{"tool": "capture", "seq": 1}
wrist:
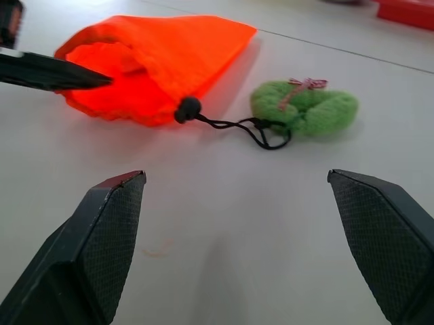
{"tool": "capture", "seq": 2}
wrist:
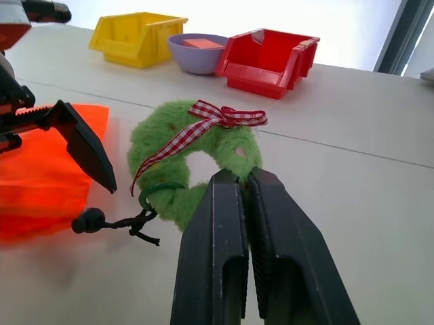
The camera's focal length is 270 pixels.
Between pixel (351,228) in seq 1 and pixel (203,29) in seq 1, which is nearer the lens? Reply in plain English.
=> Comparing pixel (203,29) in seq 1 with pixel (351,228) in seq 1, the nearer to the camera is pixel (351,228) in seq 1.
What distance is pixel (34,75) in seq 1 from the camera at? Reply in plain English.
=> Along the camera's viewing axis, pixel (34,75) in seq 1 is 167 millimeters out.
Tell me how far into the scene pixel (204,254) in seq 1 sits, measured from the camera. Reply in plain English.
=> Along the camera's viewing axis, pixel (204,254) in seq 1 is 134 millimeters out.
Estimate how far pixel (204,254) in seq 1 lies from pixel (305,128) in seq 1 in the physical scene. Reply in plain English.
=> Between pixel (305,128) in seq 1 and pixel (204,254) in seq 1, the distance is 120 millimeters.
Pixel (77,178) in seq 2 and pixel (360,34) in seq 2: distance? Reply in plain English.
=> The distance of pixel (77,178) in seq 2 from pixel (360,34) in seq 2 is about 940 millimeters.
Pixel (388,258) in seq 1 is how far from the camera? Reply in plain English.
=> From the look of it, pixel (388,258) in seq 1 is 68 millimeters from the camera.
